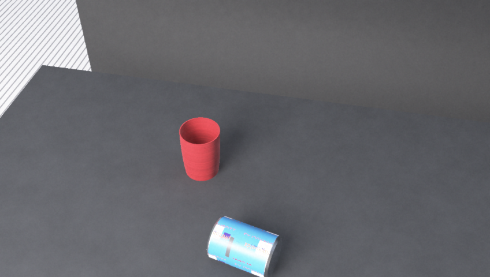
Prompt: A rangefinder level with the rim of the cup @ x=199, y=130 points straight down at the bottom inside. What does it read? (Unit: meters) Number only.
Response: 0.100

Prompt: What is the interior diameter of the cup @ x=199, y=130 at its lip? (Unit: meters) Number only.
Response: 0.074

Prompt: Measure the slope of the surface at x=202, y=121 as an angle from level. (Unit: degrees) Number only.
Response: 89

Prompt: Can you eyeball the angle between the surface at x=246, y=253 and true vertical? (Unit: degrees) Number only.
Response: 42

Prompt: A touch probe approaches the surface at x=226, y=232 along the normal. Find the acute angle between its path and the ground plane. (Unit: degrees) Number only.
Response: 75

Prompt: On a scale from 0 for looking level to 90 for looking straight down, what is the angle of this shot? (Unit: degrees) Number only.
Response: 43

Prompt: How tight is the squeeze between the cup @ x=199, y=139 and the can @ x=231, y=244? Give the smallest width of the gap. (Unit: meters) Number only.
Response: 0.134

